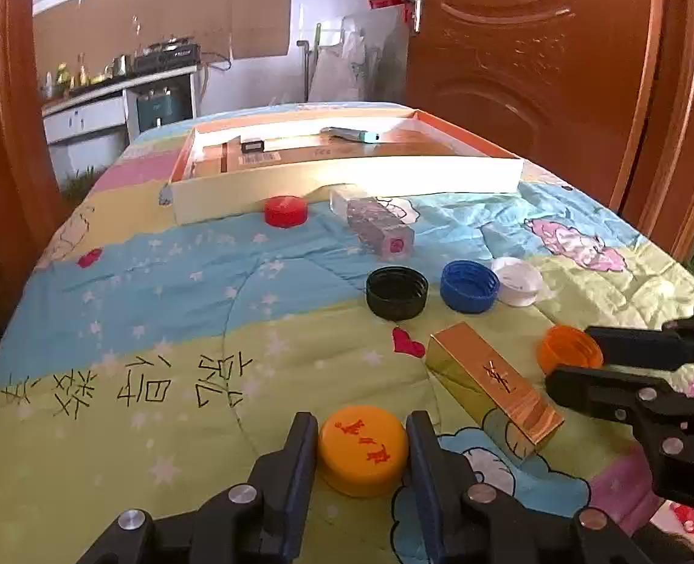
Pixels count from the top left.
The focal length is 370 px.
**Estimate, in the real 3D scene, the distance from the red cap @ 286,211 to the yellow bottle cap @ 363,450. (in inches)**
7

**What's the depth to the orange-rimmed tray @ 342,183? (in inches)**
11

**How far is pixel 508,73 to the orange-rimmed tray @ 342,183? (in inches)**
28

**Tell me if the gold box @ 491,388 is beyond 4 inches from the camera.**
yes

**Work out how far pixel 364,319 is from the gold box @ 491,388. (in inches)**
3

